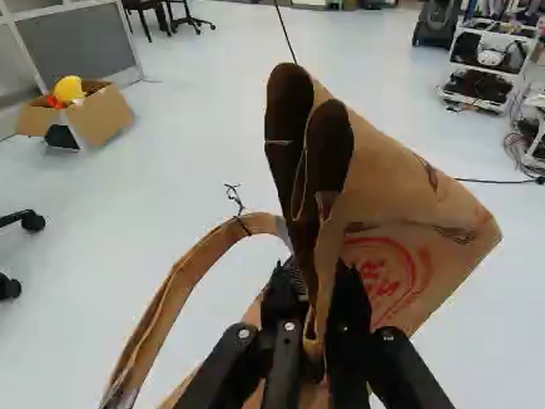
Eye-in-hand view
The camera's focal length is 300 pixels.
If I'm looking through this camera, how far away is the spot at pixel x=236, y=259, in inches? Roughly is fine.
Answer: About 52in.
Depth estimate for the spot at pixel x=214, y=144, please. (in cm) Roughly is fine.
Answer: Close to 209cm.
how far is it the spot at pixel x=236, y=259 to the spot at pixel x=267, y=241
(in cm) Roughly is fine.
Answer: 16cm or so.
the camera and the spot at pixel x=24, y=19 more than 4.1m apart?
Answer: No
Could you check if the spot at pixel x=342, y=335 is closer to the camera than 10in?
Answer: Yes
